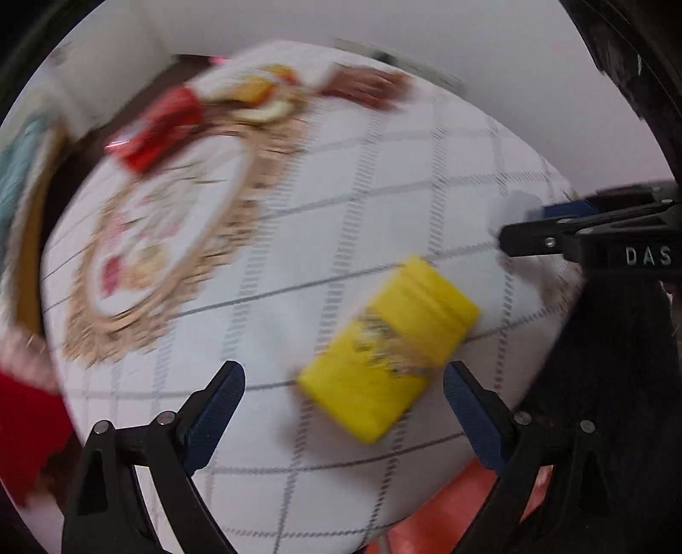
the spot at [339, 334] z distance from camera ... 6 inches
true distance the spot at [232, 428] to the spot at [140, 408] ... 4 inches
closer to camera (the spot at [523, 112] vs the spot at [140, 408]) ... The spot at [140, 408]
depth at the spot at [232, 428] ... 6 inches
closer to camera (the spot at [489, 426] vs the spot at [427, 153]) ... The spot at [489, 426]
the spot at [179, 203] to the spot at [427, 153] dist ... 9 inches
